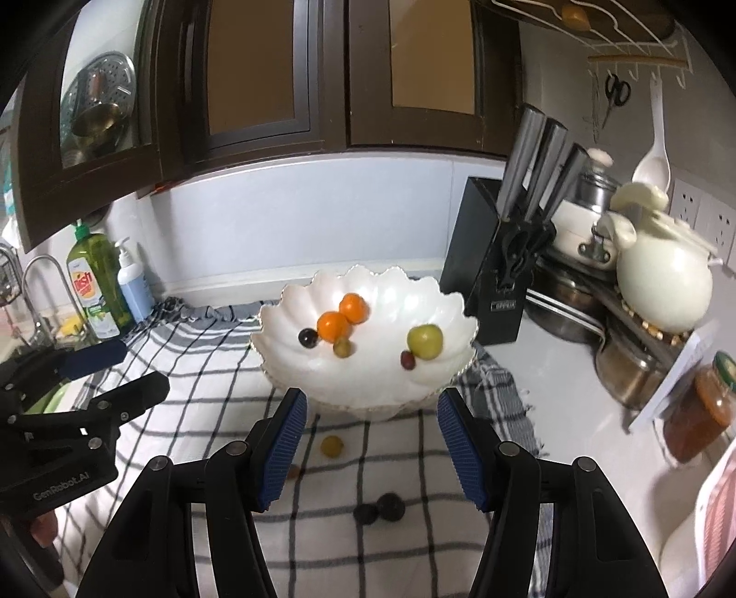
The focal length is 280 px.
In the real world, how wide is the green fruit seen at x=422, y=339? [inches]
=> 1.8 inches
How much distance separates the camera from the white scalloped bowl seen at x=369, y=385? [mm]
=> 341 millimeters
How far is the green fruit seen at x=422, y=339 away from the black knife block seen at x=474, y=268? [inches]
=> 4.7 inches
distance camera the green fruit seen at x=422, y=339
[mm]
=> 356 millimeters
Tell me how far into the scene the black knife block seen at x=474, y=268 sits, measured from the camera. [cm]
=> 36.1 centimeters
